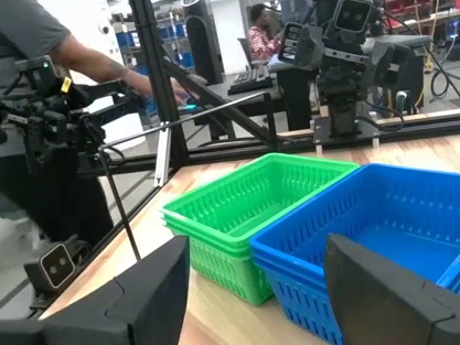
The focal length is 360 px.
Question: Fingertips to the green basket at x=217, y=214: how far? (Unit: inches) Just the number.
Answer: 10.4

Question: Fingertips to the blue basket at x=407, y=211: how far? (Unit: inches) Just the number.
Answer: 9.7

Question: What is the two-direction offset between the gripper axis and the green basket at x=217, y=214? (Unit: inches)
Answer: 0.7 left, then 3.9 down

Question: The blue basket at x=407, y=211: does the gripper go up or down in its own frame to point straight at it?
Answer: down

